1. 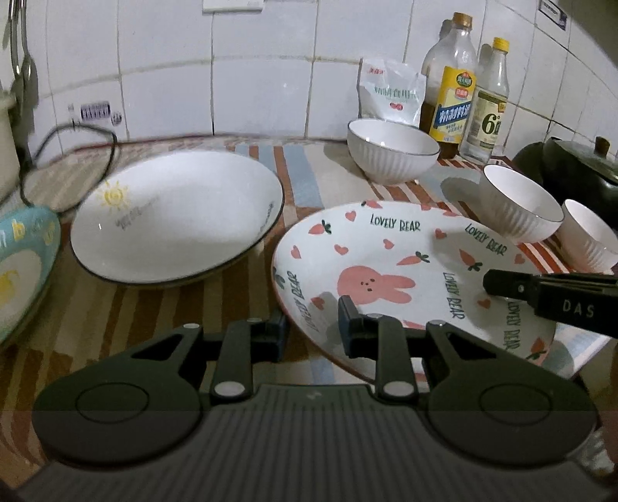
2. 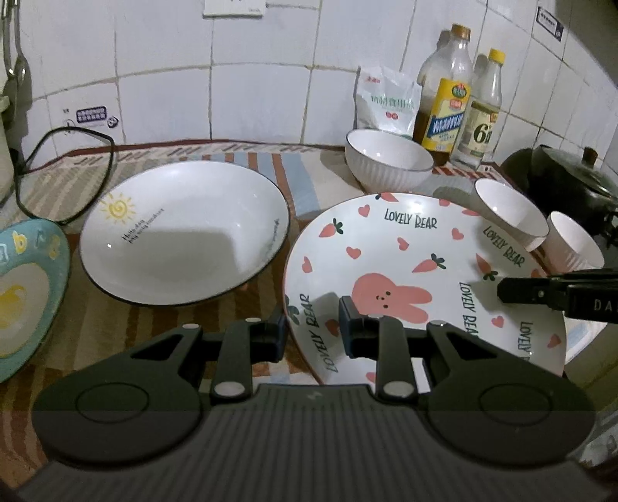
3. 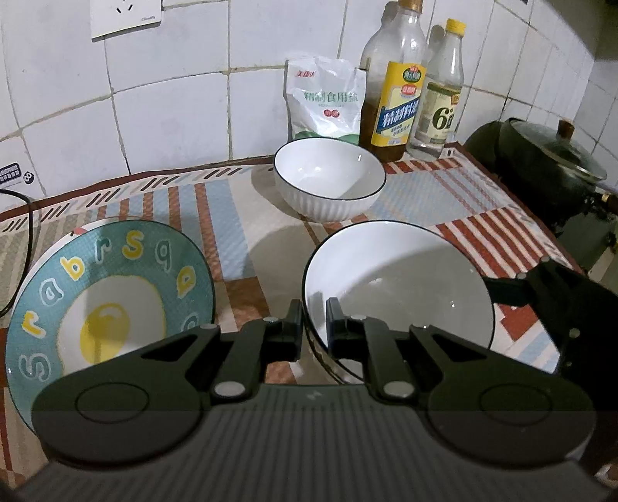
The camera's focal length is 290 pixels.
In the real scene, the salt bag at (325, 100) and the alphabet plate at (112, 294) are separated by 345 mm, point to point.
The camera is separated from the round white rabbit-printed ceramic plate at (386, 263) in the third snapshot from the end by 212 mm.
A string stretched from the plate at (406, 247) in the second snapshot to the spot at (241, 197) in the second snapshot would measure 175 mm.
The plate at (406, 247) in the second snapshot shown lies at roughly 222 mm from the camera.
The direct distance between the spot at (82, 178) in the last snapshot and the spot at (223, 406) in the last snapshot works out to 419 mm.
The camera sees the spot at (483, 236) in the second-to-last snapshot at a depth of 217 mm.
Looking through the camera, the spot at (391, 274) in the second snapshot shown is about 205 mm away.
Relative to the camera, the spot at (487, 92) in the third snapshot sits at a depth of 481 mm.
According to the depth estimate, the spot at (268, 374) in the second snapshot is 182 mm from the camera.
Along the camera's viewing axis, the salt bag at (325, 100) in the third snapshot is 365 mm out.
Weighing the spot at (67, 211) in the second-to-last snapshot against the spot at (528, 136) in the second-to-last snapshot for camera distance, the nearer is the spot at (67, 211) in the second-to-last snapshot.
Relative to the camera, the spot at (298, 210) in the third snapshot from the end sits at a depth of 290 mm.
